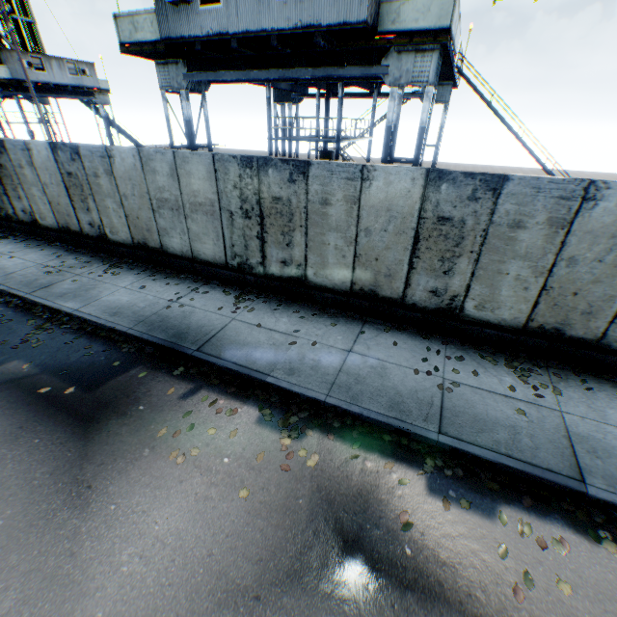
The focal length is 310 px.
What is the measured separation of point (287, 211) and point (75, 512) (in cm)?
641

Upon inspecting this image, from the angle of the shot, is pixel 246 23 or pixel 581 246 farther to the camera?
pixel 246 23

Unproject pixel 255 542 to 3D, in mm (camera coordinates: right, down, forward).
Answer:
(-632, 2814, 3713)

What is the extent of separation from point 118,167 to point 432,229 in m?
8.62

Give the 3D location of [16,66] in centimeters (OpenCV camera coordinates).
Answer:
(-2149, -1787, 2273)

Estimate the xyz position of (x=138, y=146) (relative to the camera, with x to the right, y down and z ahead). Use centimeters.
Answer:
(-2199, -2100, 3988)

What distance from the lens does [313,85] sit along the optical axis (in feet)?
51.0

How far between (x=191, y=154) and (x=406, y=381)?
23.6 feet

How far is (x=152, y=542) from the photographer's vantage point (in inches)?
145

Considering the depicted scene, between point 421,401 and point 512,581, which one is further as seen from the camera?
point 421,401

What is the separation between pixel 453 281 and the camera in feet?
21.2

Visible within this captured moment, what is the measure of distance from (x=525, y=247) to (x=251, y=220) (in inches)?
234

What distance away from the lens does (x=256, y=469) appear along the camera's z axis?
4480mm

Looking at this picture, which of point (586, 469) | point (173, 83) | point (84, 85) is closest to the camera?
point (586, 469)

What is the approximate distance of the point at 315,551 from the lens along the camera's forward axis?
3643 millimetres

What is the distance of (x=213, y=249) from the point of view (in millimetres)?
8727

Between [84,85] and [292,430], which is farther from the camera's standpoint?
[84,85]

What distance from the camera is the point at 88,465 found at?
4484 mm

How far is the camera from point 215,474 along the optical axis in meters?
4.41

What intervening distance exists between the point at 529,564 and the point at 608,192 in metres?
5.42

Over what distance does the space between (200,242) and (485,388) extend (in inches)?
309

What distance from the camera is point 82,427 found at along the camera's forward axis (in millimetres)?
5023

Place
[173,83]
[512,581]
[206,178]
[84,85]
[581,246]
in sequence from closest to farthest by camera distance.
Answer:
[512,581] → [581,246] → [206,178] → [173,83] → [84,85]
